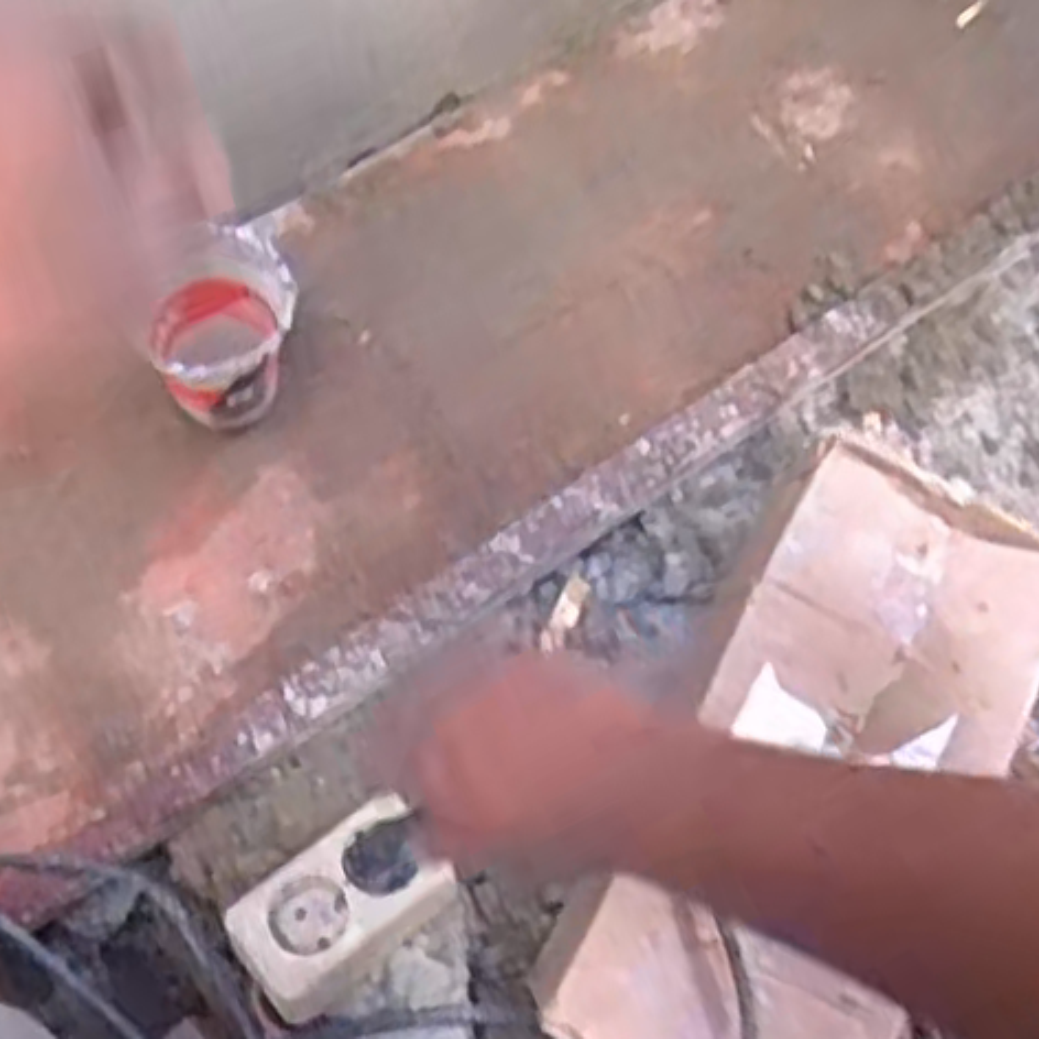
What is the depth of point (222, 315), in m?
0.712
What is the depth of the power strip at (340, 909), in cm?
62.4
